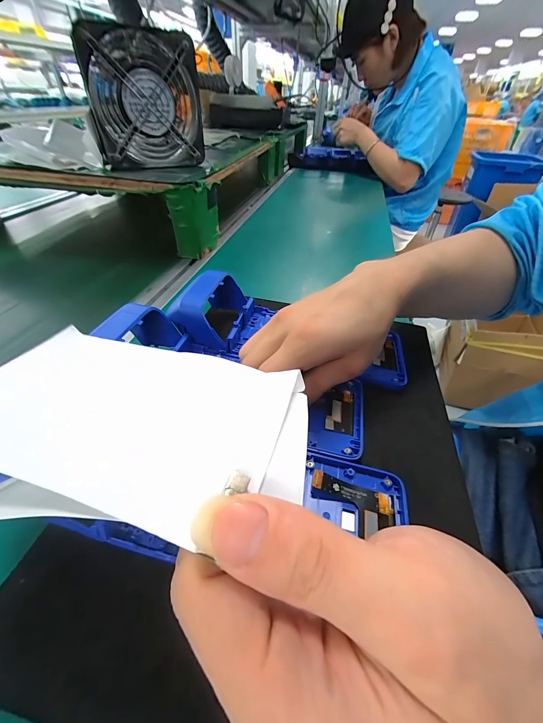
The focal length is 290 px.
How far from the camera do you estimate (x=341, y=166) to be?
1.079 metres

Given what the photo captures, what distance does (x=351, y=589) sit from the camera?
0.069m

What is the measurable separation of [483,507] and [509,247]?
263 mm

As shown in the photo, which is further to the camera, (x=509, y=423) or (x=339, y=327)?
(x=509, y=423)

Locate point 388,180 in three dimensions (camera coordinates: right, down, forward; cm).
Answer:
(37.7, -58.6, 93.3)

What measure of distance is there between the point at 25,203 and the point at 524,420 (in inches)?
35.47

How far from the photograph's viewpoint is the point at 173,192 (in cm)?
39.5

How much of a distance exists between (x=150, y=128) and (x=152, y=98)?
0.036 meters

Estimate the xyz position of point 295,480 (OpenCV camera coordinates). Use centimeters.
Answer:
(0.9, 4.6, 11.1)

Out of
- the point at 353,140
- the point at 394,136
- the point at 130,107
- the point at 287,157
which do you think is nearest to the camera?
the point at 130,107

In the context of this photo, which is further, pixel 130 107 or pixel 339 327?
pixel 130 107

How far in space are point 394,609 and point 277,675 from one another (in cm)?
3.0

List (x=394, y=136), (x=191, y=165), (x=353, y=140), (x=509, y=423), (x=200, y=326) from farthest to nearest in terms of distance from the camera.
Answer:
(x=353, y=140)
(x=394, y=136)
(x=191, y=165)
(x=509, y=423)
(x=200, y=326)

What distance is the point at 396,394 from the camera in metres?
0.259

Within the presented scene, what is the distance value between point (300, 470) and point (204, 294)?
0.201 meters

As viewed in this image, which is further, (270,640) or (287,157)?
(287,157)

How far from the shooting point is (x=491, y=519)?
28.9cm

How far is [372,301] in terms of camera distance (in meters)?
0.205

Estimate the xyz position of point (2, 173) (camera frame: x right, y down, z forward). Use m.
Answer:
(-0.393, -0.274, 0.421)

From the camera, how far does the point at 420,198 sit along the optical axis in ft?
3.486

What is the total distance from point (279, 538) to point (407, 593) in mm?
32

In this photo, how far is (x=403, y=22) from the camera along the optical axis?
0.812 m

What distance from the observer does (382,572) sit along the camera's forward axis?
0.235 feet
